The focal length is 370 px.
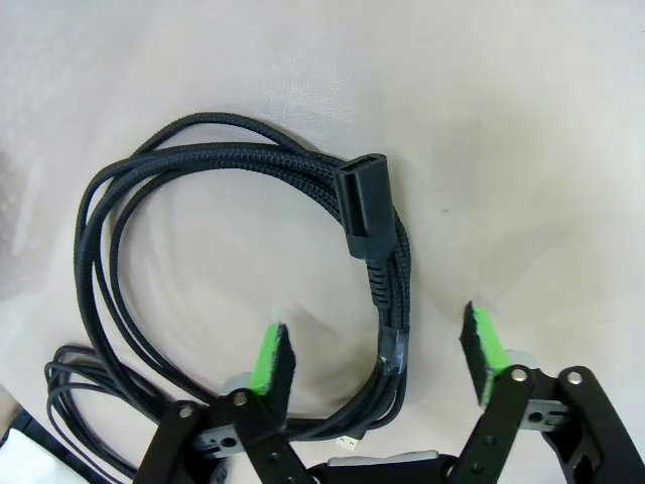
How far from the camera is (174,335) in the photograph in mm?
181

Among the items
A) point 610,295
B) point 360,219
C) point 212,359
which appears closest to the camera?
point 360,219

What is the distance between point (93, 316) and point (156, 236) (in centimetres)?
5.6

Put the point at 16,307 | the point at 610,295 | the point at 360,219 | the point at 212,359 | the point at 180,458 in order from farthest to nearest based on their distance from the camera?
1. the point at 16,307
2. the point at 212,359
3. the point at 610,295
4. the point at 360,219
5. the point at 180,458

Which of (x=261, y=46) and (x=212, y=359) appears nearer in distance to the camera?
(x=261, y=46)

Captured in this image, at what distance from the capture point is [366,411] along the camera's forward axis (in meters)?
0.164

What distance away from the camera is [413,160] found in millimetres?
129

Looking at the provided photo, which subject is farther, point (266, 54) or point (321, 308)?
point (321, 308)

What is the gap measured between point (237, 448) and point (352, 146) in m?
0.108

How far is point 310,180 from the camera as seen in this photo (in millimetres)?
132

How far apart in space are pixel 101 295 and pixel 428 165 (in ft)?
0.603

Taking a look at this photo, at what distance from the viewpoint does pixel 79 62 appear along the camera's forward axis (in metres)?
0.131

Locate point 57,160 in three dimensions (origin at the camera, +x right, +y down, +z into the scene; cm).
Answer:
(-14.0, -4.6, 15.3)

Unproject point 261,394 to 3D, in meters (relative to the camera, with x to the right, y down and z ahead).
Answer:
(-0.019, 0.046, 0.107)

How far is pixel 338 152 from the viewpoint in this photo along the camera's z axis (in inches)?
5.21

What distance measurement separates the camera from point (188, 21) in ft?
0.393

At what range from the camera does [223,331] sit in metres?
0.174

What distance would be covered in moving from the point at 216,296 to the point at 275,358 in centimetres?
5.6

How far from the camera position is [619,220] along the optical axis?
0.121m

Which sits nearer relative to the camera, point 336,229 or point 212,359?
point 336,229

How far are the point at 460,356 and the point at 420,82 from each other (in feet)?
0.395

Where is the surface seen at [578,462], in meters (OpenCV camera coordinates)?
(0.070, 0.059, 0.070)

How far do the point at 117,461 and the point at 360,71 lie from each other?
358 mm
